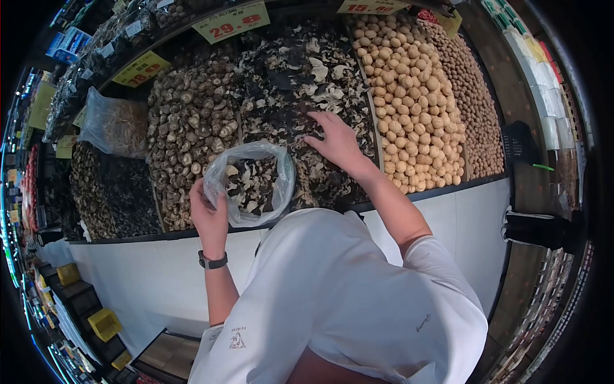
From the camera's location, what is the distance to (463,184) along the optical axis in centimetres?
59.0

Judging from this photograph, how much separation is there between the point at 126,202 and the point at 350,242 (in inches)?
33.23

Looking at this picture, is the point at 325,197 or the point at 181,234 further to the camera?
the point at 181,234

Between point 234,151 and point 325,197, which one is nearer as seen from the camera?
point 234,151

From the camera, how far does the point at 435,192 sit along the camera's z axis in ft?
1.96

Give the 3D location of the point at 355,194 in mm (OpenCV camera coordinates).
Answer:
(182, -8, 614)

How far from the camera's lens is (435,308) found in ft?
0.53

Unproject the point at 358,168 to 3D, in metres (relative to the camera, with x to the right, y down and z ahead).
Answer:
(0.122, -0.058, 0.392)

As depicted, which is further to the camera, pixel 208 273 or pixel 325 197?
pixel 325 197

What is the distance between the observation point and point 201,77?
0.48 metres

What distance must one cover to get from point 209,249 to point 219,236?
0.04 meters

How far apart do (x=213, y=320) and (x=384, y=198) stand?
47.0 centimetres

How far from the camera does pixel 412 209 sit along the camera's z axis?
37.1 cm

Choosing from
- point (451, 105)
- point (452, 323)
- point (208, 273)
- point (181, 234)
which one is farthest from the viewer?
point (181, 234)

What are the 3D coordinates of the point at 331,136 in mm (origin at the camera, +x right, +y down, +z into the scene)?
(69, -128, 399)

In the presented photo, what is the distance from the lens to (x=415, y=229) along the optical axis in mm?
369

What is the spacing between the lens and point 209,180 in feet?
1.30

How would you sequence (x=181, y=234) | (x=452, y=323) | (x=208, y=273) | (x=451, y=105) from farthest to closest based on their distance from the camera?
(x=181, y=234) > (x=451, y=105) > (x=208, y=273) > (x=452, y=323)

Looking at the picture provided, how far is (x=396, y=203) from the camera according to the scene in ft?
1.25

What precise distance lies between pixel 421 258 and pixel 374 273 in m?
0.11

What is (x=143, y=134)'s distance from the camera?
50.6 centimetres

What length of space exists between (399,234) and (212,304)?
1.468 feet

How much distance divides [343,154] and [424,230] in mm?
248
